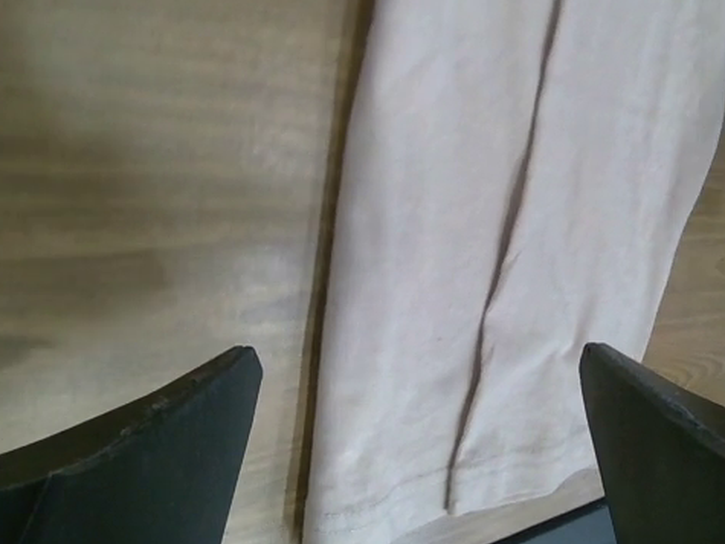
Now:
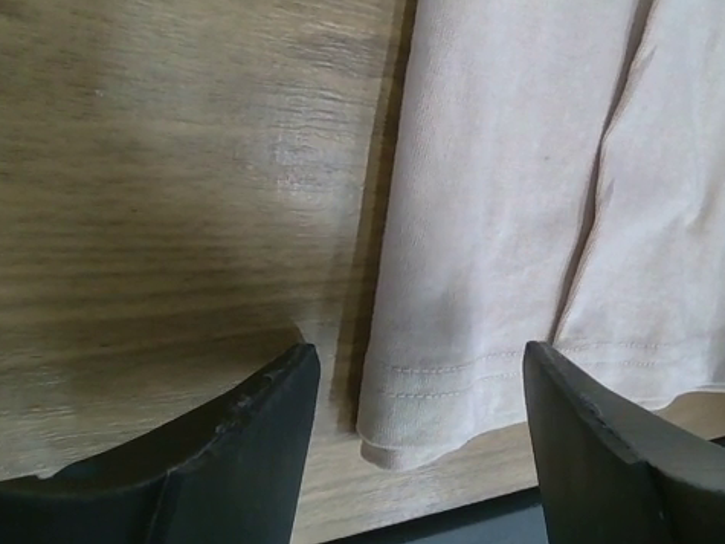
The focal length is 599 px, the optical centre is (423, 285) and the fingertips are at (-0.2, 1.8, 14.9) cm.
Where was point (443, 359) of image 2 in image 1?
[362, 502]
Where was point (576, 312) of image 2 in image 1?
[471, 439]
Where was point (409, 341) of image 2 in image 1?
[336, 495]
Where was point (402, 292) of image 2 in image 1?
[329, 463]
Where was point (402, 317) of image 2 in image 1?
[330, 479]
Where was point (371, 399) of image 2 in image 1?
[311, 535]
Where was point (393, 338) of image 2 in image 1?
[324, 495]
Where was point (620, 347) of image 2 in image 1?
[511, 454]
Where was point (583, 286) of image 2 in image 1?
[476, 421]
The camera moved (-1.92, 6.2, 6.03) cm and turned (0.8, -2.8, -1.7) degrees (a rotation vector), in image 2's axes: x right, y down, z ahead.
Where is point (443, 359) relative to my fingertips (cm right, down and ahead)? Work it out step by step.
Same point in image 1: (362, 502)
Lens distortion: small
Corrected for the turn = (362, 502) rotated by (-0.8, 2.8, 1.7) degrees = (385, 509)
Disparity in y = 509 - 359 = 150 px
Pixels from centre = 509 - 285 = 224 px
Depth = (focal length × move down - pixels from centre × move ahead) / disparity = (599 × 6.2 - 224 × 6.03) / 150 = (3713.8 - 1350.72) / 150 = 2363.08 / 150 = 15.8 cm
Right of the camera = (x - centre x) × depth / focal length = (443 - 423) × 15.8 / 599 = 0.5 cm
Down from the camera = (y - centre y) × depth / focal length = (359 - 285) × 15.8 / 599 = 2.0 cm
Offset = (right, down, depth) - fingertips = (0.5, 2.0, 15.8) - (-0.2, 1.8, 14.9) = (0.7, 0.2, 0.9) cm
Would closing now pinch that exact spot? yes
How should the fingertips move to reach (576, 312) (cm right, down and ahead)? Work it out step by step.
Same point in image 1: (471, 439)
Lens distortion: small
Corrected for the turn = (471, 439) rotated by (-0.8, 2.8, 1.7) degrees = (496, 451)
Disparity in y = 451 - 312 = 139 px
Pixels from centre = 451 - 285 = 166 px
Depth = (focal length × move down - pixels from centre × move ahead) / disparity = (599 × 6.2 - 166 × 6.03) / 139 = (3713.8 - 1000.98) / 139 = 2712.82 / 139 = 19.5 cm
Right of the camera = (x - centre x) × depth / focal length = (576 - 423) × 19.5 / 599 = 5.0 cm
Down from the camera = (y - centre y) × depth / focal length = (312 - 285) × 19.5 / 599 = 0.9 cm
Offset = (right, down, depth) - fingertips = (5.0, 0.9, 19.5) - (-0.2, 1.8, 14.9) = (5.2, -0.9, 4.6) cm
Would closing now pinch that exact spot? no
